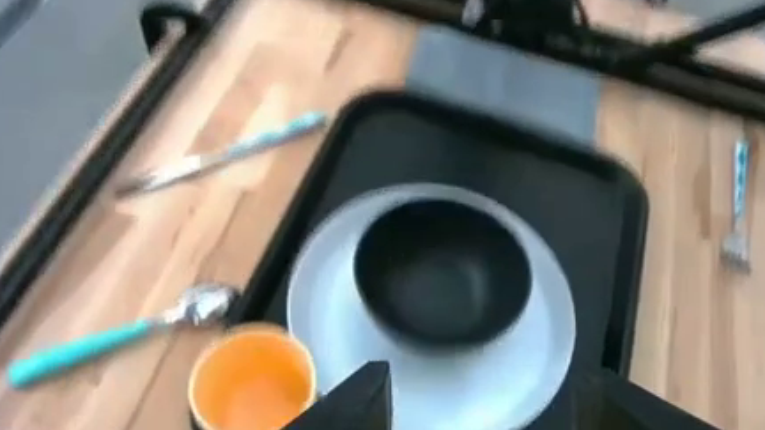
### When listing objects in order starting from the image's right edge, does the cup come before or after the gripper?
after

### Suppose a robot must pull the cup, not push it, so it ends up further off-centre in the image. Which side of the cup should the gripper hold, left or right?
left

